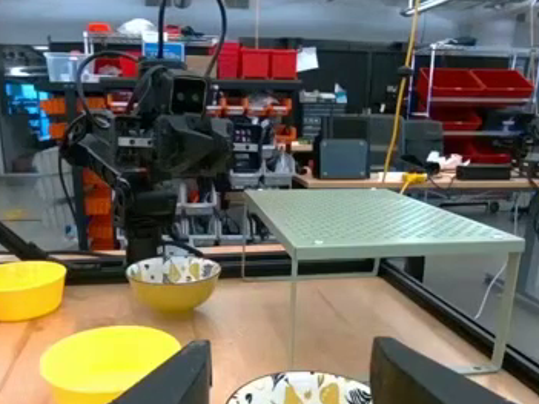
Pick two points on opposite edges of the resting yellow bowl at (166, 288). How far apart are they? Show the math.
Actual size: about 10.5 cm
Edges: (131, 284), (215, 284)
Size in the image = 215 - 131 = 84 px
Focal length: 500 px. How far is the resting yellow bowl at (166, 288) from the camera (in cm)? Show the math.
Distance from the camera = focal length * actual size / size in the image = 500 * 10.5 / 84 = 62.5 cm
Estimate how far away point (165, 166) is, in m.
0.541
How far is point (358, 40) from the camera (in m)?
4.453
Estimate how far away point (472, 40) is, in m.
4.415
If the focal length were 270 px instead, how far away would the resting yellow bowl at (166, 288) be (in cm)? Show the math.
Distance from the camera = focal length * actual size / size in the image = 270 * 10.5 / 84 = 33.8 cm
